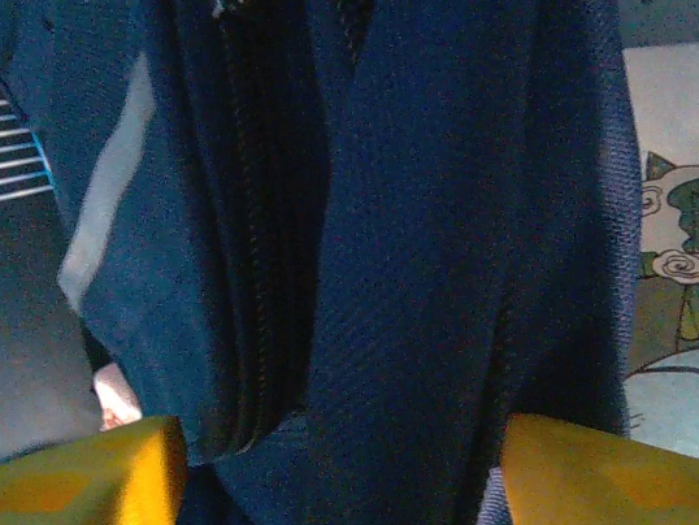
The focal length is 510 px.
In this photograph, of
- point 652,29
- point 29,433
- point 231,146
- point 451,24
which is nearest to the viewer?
point 451,24

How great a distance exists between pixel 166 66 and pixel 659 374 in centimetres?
12.3

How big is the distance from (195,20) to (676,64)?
0.092 metres

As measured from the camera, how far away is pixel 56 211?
609mm

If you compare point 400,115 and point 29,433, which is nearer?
point 400,115

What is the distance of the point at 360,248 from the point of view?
78 mm

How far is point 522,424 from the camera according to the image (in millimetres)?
86

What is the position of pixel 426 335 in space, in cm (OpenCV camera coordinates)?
(1.2, 1.1, 7.7)

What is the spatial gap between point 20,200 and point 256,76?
0.605 m

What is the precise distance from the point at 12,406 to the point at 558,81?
2.198 feet

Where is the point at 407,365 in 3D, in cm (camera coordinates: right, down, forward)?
(0.9, 1.6, 7.8)

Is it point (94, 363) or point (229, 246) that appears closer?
point (229, 246)

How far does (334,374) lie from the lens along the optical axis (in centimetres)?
8.3

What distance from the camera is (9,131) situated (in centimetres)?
58.5

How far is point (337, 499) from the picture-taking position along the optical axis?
86 millimetres

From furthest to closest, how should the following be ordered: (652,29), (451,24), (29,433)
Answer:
(29,433) → (652,29) → (451,24)

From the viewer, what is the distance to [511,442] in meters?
0.089

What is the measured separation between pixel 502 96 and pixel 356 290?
0.035m

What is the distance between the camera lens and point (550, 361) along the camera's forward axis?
95mm

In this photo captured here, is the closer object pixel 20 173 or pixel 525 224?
pixel 525 224

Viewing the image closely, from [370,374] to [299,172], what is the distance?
0.054 meters

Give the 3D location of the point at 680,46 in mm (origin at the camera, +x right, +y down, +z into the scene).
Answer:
(57, -37, 88)

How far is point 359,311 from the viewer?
0.259 feet
